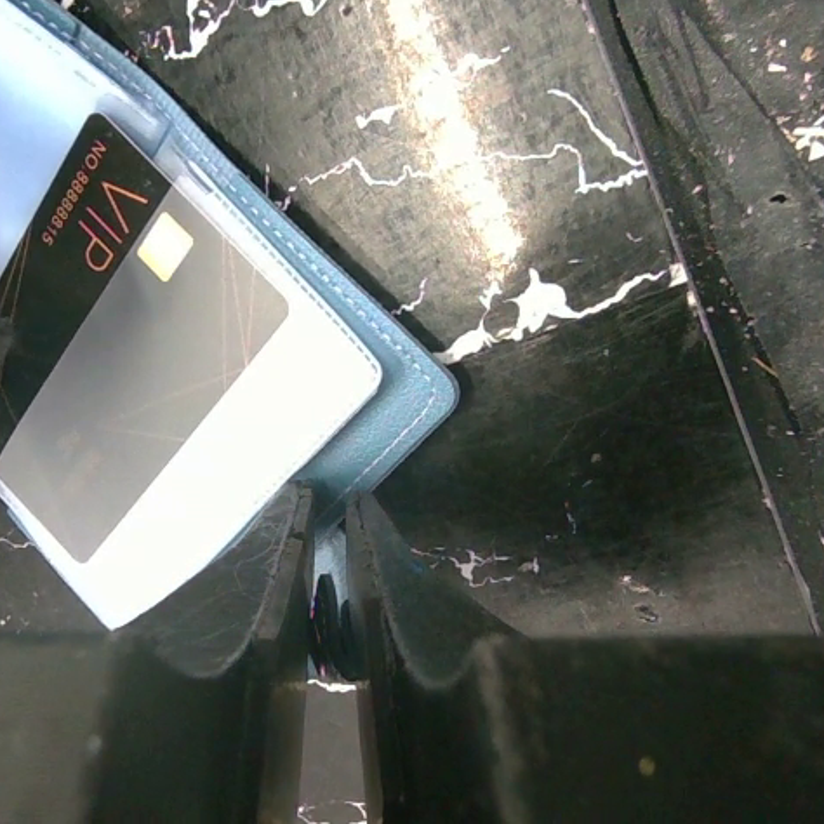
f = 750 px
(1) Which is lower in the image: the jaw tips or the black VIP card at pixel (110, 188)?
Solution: the jaw tips
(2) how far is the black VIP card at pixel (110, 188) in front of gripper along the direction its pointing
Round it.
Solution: 4 cm
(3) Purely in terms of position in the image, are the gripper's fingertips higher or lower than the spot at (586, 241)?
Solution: lower
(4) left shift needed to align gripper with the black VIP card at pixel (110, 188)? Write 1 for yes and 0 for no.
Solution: 1
